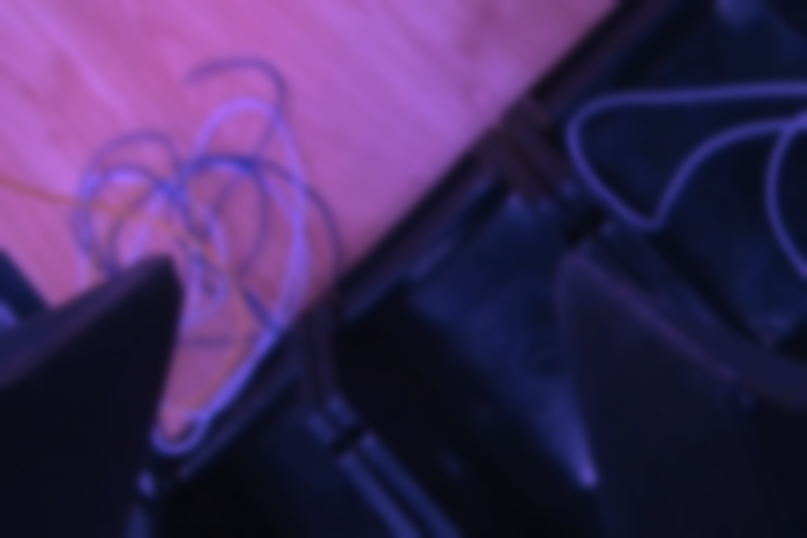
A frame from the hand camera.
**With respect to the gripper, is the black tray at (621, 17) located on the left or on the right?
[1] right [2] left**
[1] right

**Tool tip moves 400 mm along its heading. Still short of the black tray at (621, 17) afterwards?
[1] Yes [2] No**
[2] No

